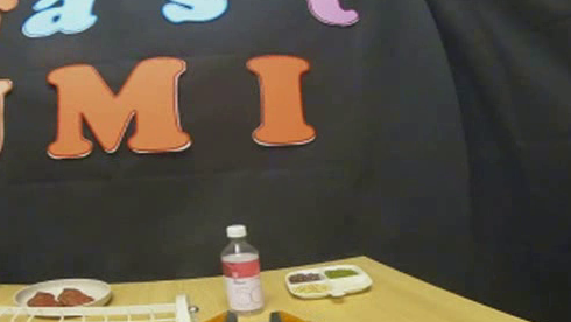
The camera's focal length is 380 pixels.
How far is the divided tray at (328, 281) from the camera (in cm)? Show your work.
Real span: about 16.3 cm
Edges: (285, 283), (372, 279)
Span in the image = sqrt((372 - 285)^2 + (283 - 279)^2) = 87 px
Distance = focal length * real span / span in the image = 380 * 16.3 / 87 = 71.2 cm
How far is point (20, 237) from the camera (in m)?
0.794
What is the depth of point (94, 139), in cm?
81.2
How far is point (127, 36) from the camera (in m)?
0.808
